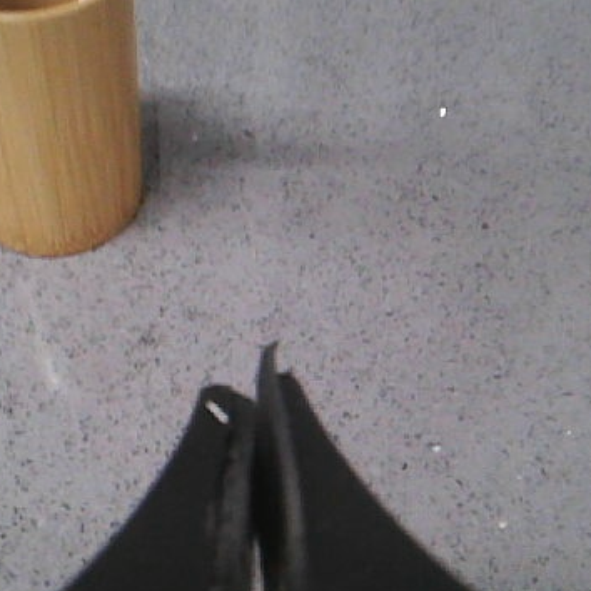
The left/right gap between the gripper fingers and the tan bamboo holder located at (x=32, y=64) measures 7.5 centimeters to the left.
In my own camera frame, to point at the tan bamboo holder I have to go up.
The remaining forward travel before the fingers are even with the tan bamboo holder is 18.9 centimeters.
